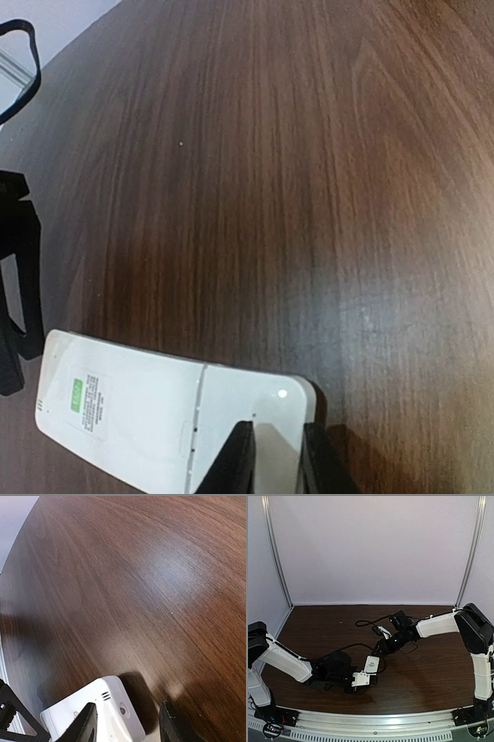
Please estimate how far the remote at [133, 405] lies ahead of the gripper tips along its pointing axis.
About 1.9 centimetres
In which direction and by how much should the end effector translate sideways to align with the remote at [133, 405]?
5.5 centimetres to the left
